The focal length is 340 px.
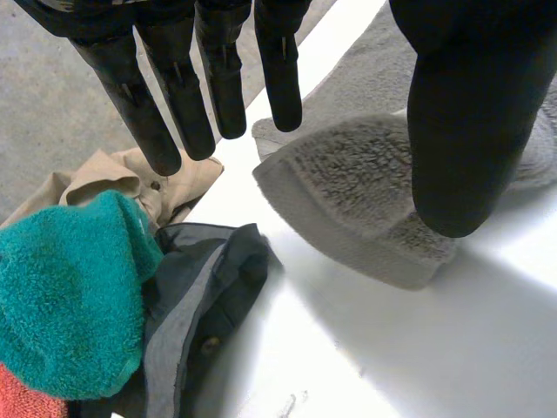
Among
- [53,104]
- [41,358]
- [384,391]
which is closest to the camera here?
[384,391]

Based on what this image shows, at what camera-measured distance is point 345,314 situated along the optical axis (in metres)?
0.213

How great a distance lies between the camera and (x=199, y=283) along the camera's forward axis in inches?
8.84

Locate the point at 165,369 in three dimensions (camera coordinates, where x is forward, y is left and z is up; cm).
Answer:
(20.0, 6.7, -9.3)

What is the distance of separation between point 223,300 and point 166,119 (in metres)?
0.510

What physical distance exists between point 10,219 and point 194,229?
0.818ft

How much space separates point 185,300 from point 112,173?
323 millimetres

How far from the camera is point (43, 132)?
596mm

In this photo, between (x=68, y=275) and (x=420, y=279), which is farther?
(x=68, y=275)

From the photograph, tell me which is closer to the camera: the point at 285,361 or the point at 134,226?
the point at 285,361

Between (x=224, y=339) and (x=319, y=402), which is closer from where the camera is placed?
(x=319, y=402)

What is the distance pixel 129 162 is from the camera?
21.18 inches

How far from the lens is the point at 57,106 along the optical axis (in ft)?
1.938

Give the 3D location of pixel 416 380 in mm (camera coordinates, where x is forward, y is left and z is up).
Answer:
(161, -65, -80)

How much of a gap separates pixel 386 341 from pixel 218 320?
125 millimetres

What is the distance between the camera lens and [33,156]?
0.602 meters

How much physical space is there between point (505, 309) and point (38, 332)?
25.6 cm

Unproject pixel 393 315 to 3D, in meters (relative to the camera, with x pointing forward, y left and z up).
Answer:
(0.189, -0.064, -0.058)

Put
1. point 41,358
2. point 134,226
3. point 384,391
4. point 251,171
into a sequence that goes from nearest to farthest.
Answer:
point 384,391 → point 41,358 → point 134,226 → point 251,171

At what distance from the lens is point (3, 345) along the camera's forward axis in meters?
0.200

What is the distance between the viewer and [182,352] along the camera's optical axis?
0.196m

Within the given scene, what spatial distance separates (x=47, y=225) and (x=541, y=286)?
12.61 inches

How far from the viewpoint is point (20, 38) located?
1.788 feet
